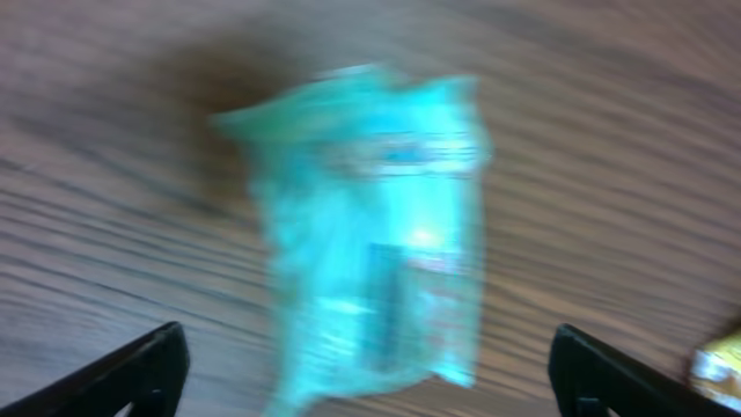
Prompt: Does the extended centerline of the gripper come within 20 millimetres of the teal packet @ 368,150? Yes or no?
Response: No

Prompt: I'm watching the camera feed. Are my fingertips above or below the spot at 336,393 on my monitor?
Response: In the photo, the fingertips are above the spot at 336,393.

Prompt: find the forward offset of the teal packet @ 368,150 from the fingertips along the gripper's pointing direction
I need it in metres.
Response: Around 0.058 metres to go.

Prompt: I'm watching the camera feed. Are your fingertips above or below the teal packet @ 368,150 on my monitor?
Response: The fingertips appear below the teal packet @ 368,150 in the shot.

